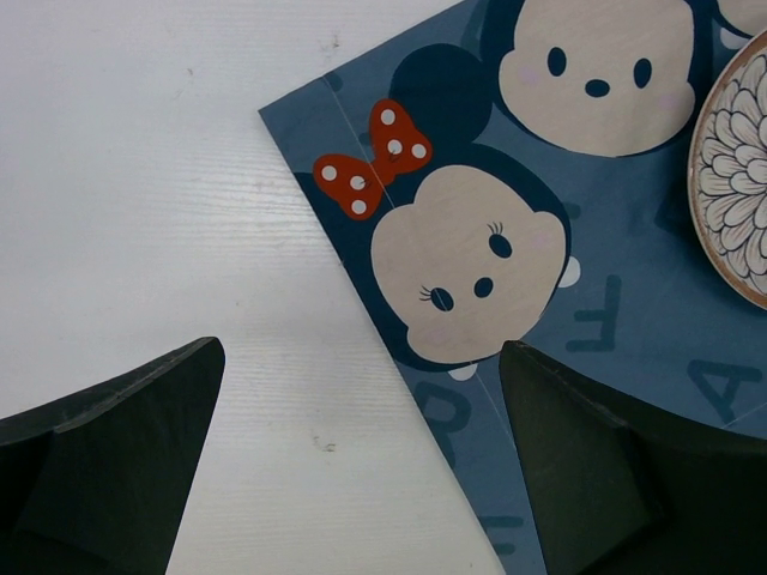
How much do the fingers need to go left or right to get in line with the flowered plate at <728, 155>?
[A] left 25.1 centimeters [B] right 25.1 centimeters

[B]

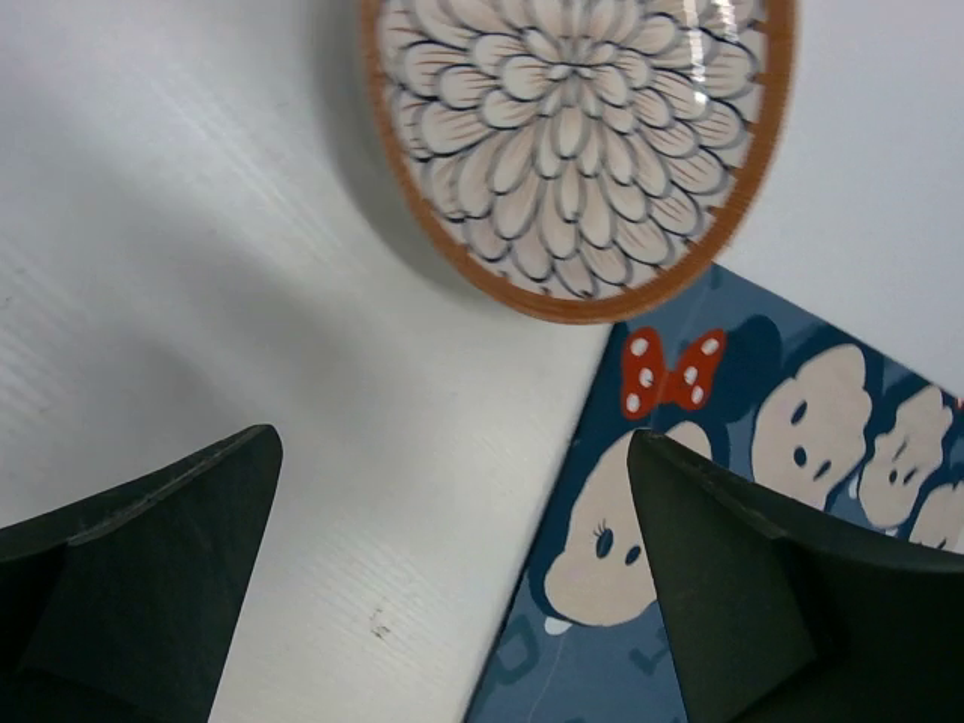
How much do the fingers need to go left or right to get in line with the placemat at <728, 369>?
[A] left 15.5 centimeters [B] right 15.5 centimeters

[B]

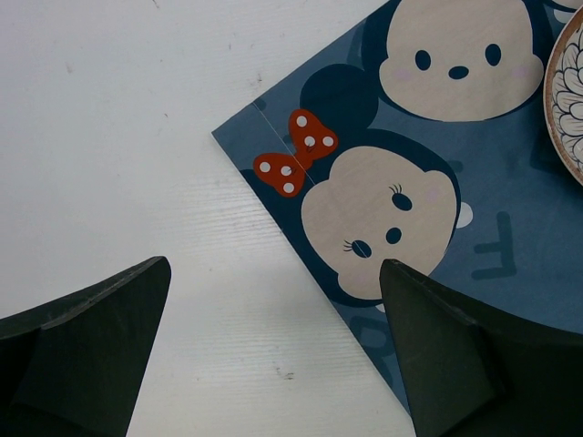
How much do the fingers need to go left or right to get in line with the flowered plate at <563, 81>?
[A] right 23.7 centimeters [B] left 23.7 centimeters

[A]

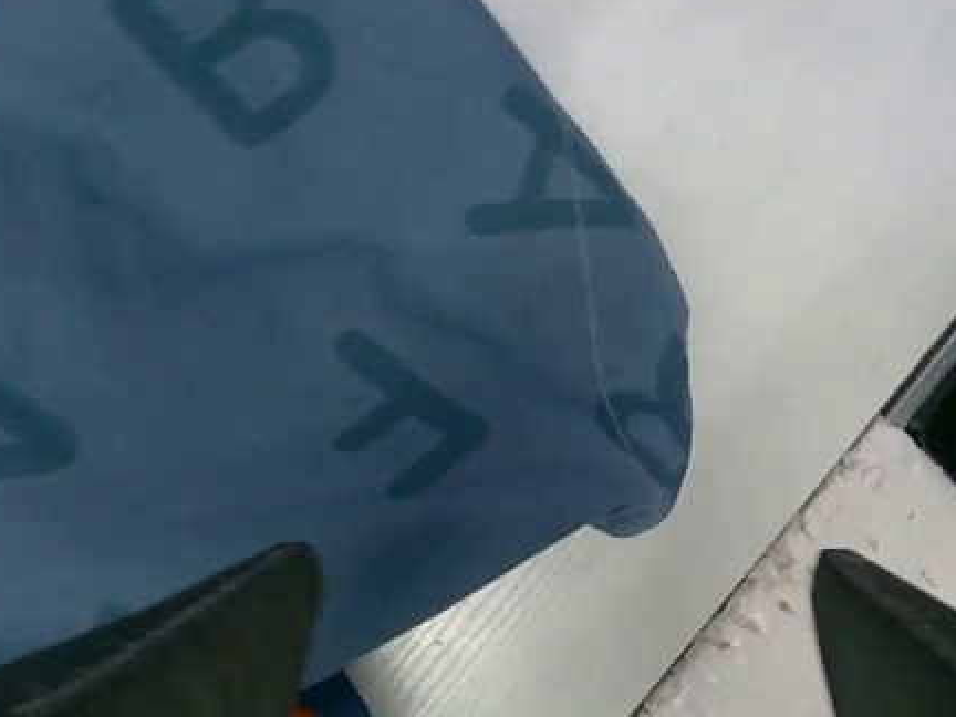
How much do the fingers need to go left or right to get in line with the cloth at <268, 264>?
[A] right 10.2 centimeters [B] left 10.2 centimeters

[B]

